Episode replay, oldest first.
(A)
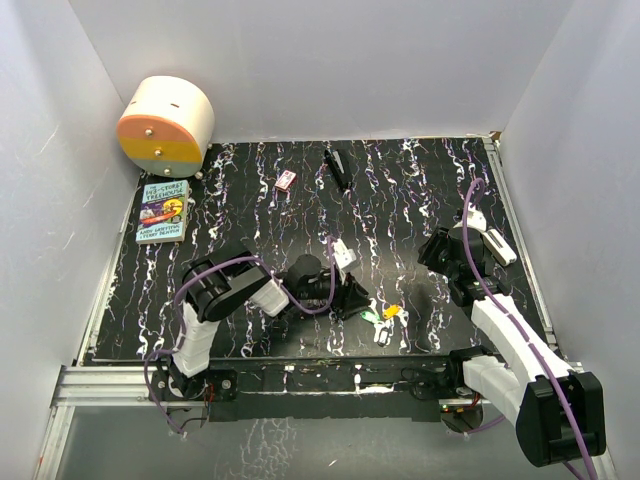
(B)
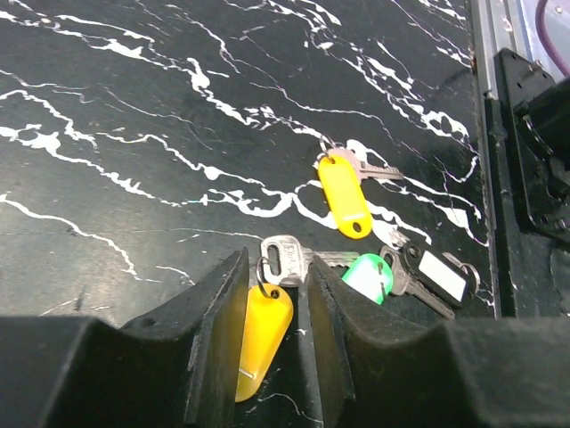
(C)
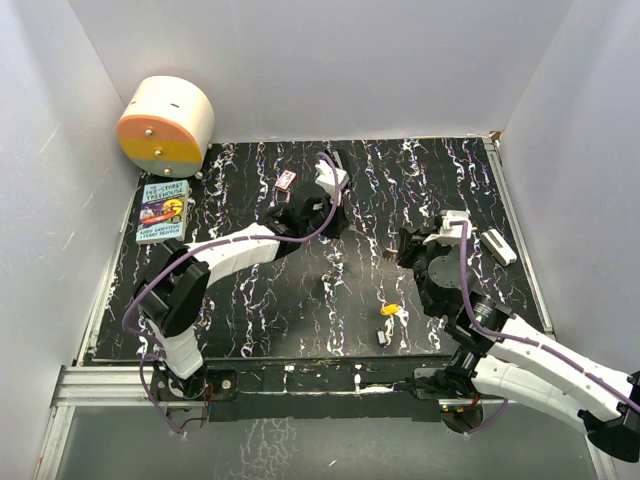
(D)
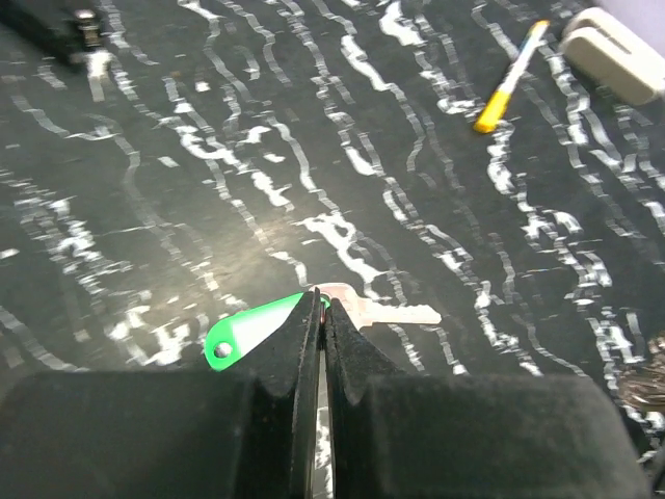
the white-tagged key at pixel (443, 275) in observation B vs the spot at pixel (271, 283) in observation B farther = The white-tagged key at pixel (443, 275) in observation B.
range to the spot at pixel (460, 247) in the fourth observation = 314 mm.
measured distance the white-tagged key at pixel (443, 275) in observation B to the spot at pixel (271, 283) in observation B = 100 mm.
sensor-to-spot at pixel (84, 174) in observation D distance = 243 mm.
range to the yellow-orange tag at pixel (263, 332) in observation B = 139 mm.
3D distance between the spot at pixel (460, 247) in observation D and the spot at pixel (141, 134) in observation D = 239 mm.
